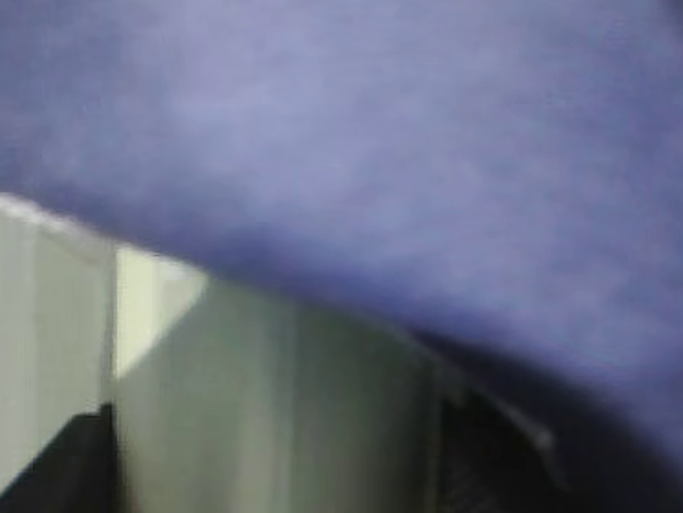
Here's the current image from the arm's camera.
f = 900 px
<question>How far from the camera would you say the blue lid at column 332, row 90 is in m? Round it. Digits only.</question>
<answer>0.08</answer>
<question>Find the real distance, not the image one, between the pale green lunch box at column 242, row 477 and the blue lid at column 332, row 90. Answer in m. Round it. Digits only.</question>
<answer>0.04</answer>
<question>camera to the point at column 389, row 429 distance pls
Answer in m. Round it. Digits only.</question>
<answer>0.10</answer>
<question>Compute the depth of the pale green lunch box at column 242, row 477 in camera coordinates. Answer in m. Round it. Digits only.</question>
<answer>0.09</answer>
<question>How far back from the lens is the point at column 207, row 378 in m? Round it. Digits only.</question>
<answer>0.09</answer>
